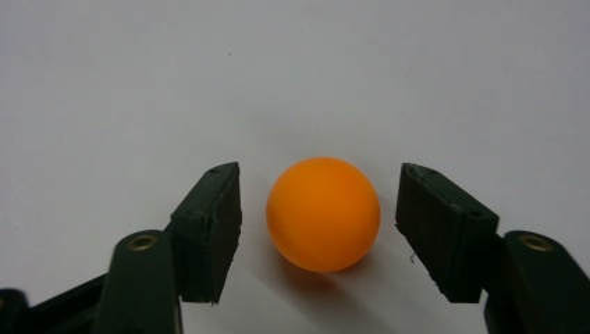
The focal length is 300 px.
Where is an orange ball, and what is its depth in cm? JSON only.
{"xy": [322, 205], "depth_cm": 9.1}
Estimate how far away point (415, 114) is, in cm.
15.7
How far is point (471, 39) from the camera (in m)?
0.185
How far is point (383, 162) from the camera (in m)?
0.143
